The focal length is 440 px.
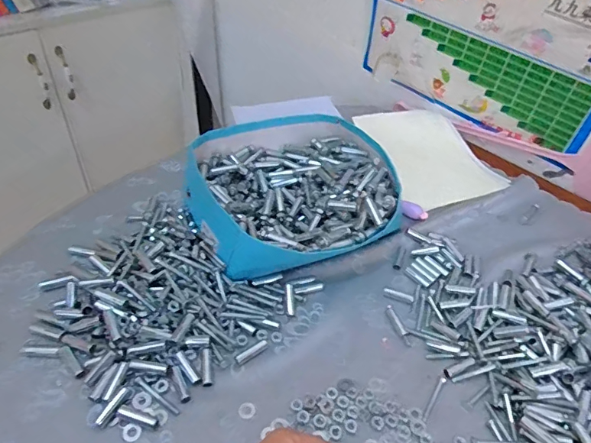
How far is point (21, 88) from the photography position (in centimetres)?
106.2

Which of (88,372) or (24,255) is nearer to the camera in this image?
(88,372)

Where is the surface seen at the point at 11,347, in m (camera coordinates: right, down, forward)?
(-0.303, 0.135, 0.494)

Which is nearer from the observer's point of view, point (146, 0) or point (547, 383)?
point (547, 383)

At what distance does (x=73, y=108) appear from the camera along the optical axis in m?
1.182

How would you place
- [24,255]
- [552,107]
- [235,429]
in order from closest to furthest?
[235,429]
[24,255]
[552,107]

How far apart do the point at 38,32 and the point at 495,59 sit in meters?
0.967

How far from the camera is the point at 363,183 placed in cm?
60.6

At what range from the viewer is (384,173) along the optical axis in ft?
2.042

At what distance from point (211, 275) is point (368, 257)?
0.709 feet

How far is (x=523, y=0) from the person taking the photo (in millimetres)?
676

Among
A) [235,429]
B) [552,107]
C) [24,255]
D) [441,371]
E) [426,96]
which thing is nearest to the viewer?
[235,429]

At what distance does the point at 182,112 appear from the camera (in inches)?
53.78

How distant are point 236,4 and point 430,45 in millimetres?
637

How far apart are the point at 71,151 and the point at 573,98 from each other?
1.217 m

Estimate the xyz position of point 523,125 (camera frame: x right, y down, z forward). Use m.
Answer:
(0.413, -0.173, 0.778)

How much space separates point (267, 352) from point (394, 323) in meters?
0.158

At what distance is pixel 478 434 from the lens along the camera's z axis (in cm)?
44.9

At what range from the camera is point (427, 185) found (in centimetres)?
79.0

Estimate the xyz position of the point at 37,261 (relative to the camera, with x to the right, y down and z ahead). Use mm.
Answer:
(-332, 52, 592)

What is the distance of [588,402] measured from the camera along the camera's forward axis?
453mm

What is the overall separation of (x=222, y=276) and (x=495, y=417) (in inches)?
13.43

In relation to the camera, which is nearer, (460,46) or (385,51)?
(460,46)
